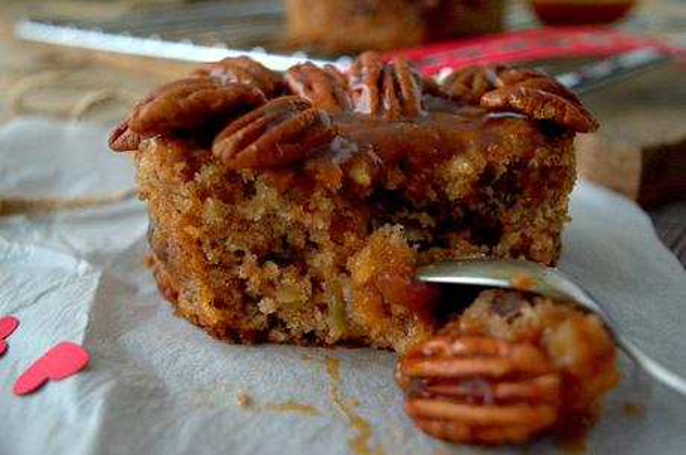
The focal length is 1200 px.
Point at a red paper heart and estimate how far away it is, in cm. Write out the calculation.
Position in the image: (52, 367)
Opposite edges: (12, 390), (84, 349)
Size in the image = sqrt((84 - 12)**2 + (390 - 349)**2) = 83 px
True size ~ 1.4 cm
Distance from the camera = focal length * true size / size in the image = 1200 * 1.4 / 83 = 20.2 cm
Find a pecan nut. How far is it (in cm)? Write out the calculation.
Position in the image: (479, 388)
Opposite edges: (395, 378), (559, 399)
Size in the image = sqrt((559 - 395)**2 + (399 - 378)**2) = 165 px
True size ~ 2.6 cm
Distance from the camera = focal length * true size / size in the image = 1200 * 2.6 / 165 = 18.9 cm
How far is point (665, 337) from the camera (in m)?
0.220
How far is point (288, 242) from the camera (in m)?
0.221
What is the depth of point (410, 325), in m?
0.219
